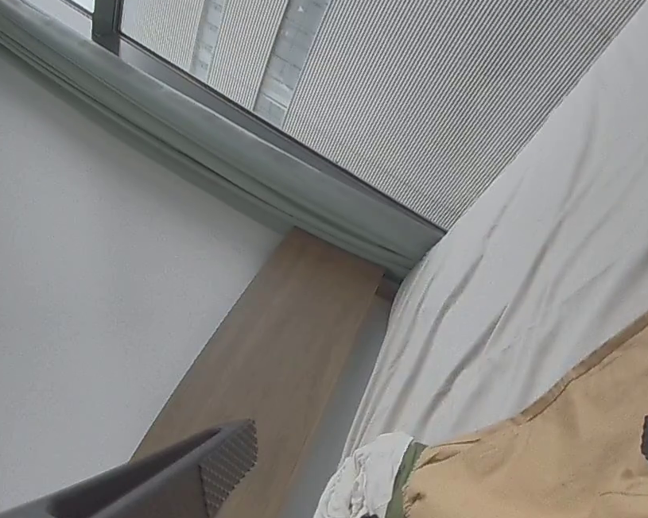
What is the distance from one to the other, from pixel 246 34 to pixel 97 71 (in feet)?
1.978

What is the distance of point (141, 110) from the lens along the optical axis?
1.476m

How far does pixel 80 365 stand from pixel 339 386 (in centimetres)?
74.6

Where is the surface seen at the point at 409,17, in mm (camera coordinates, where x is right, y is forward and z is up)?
(216, 1051, 697)

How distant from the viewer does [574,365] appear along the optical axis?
0.378m

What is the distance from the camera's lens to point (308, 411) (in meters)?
1.185

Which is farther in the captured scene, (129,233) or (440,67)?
(129,233)

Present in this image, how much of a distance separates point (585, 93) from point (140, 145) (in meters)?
1.598

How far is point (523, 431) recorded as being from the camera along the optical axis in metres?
0.409

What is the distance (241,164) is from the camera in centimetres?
143.2

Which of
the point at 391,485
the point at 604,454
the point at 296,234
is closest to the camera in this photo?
the point at 604,454

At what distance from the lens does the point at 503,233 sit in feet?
2.592

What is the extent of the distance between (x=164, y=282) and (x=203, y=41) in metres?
0.857

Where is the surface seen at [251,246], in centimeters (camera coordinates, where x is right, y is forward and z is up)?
(-26.8, 156.2, 4.4)

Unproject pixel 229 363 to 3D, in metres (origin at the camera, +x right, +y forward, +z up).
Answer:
(-0.281, 1.225, -0.302)

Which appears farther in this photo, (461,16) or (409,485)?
(461,16)

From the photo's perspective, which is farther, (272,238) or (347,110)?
(272,238)

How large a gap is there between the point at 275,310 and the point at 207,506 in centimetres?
129.3

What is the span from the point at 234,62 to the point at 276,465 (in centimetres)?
130.5

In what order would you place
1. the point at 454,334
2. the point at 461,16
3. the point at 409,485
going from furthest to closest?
the point at 461,16 > the point at 454,334 > the point at 409,485

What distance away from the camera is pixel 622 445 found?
255mm

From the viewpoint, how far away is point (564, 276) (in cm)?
47.8

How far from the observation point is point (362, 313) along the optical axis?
1.422 m
